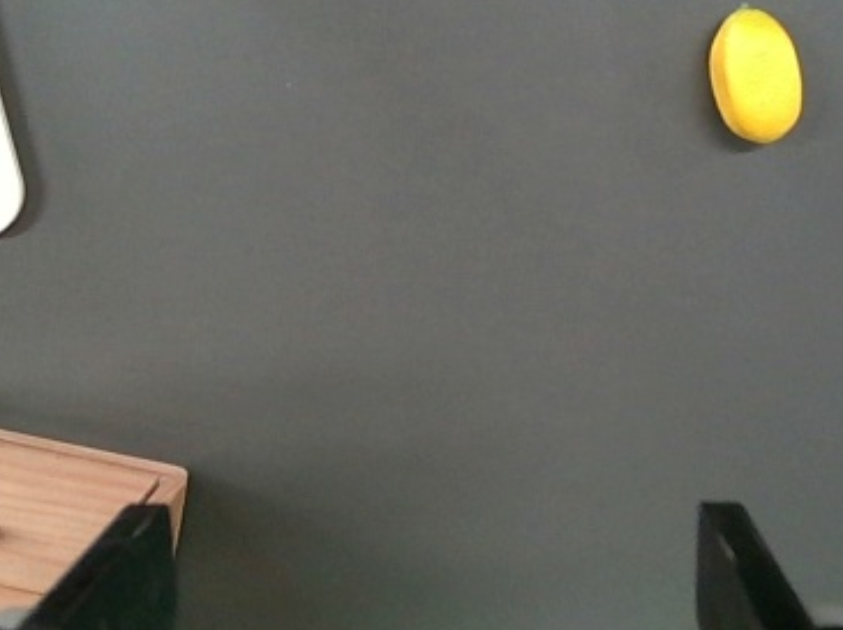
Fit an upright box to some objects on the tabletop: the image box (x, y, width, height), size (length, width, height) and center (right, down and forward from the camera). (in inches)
1. yellow lemon: [709, 7, 92, 136]; [3.2, 2.0, 1.7]; [8.0, -5.9, 20.9] in

